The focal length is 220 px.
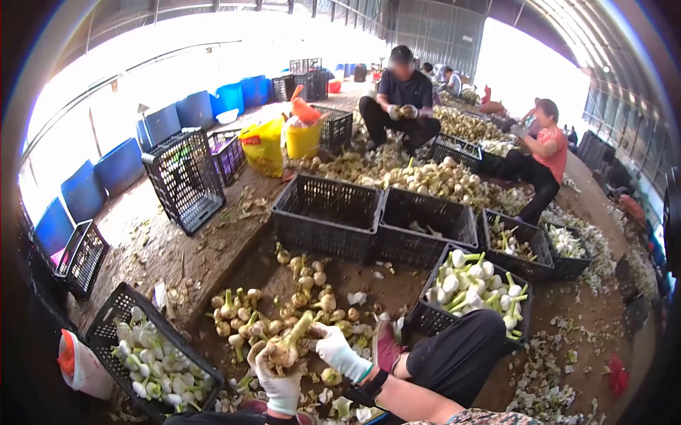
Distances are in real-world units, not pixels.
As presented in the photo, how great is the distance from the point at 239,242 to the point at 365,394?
808 mm

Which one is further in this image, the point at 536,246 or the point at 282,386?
the point at 536,246

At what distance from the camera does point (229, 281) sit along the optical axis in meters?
0.846

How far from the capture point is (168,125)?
1.457 meters

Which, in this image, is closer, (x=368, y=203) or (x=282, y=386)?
(x=282, y=386)

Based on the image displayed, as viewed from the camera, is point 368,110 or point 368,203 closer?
point 368,203

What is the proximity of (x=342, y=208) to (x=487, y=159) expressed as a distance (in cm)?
150.5

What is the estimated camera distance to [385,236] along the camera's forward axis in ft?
2.996

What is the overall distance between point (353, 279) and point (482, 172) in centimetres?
156.7

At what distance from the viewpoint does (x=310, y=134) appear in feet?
4.431

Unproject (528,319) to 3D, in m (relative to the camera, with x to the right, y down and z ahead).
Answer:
(0.642, 0.351, 0.527)

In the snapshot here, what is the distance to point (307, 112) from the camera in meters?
1.256

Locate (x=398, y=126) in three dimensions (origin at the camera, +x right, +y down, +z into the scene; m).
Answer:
(0.416, -0.820, 1.717)

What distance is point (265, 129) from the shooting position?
3.542 feet

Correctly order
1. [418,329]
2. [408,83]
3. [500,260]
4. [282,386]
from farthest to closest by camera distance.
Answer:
[408,83], [500,260], [418,329], [282,386]

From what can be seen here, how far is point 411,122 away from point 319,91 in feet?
6.545

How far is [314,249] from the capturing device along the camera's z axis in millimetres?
964

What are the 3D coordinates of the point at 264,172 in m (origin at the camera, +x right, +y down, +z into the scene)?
(-0.507, -0.296, 1.216)

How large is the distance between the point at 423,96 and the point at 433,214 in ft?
3.606

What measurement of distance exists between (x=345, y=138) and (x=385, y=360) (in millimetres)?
1464

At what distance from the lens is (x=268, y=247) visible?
1000 mm

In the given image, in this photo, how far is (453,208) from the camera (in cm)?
103.0

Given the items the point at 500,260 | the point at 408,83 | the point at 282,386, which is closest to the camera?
the point at 282,386
